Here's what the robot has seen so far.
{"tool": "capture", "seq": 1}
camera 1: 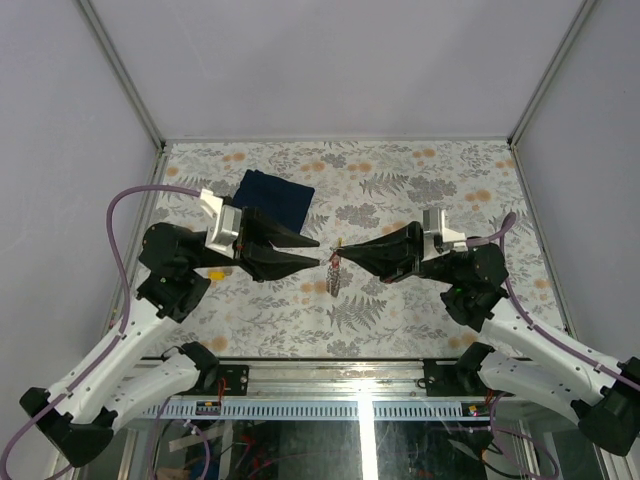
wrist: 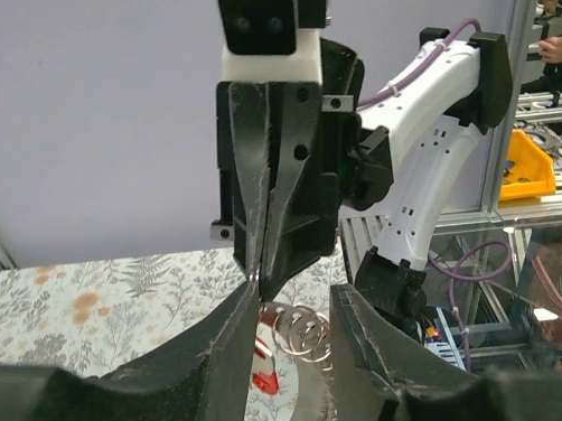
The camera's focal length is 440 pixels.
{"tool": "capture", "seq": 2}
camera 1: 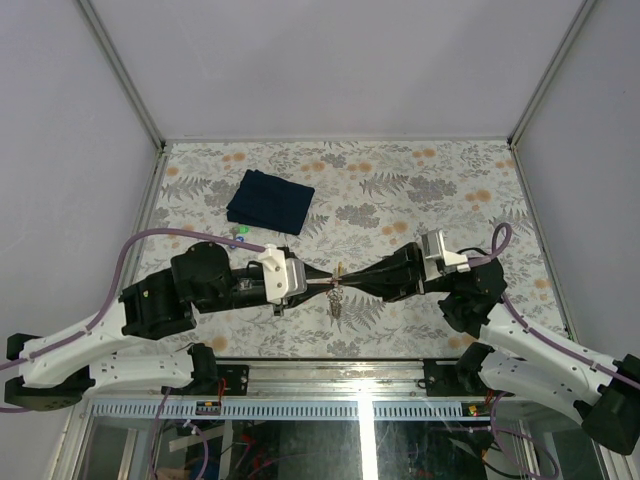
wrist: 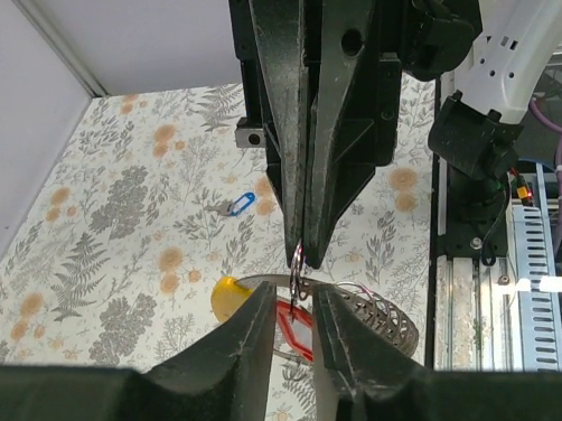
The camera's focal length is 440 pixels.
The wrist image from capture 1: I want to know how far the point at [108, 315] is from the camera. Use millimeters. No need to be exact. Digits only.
761
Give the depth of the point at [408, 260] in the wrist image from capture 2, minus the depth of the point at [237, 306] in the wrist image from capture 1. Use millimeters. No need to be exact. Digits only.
421
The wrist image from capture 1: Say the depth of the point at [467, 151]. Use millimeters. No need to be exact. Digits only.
533
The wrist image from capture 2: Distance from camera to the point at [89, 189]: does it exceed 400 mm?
Yes
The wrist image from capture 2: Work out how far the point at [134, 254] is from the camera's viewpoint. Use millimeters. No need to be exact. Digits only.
676
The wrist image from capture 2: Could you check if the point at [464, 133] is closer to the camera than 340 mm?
No
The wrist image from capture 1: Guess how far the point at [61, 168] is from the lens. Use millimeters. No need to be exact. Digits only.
848
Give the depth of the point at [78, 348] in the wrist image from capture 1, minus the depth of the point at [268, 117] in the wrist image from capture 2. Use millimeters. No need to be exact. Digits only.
503
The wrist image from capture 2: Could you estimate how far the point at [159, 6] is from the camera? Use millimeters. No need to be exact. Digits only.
803
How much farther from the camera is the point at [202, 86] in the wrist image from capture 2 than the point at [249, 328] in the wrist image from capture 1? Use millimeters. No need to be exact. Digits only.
811
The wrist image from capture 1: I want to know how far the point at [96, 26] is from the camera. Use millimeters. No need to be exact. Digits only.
719
